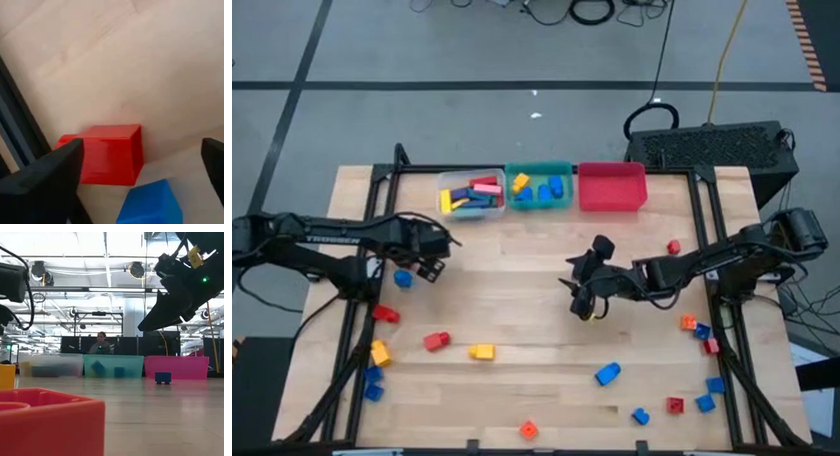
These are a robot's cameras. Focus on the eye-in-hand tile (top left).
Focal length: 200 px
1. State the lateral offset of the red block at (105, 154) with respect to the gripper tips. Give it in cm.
2.0 cm to the left
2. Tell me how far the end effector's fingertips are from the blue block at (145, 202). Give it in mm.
43 mm
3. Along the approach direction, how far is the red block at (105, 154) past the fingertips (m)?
0.007 m
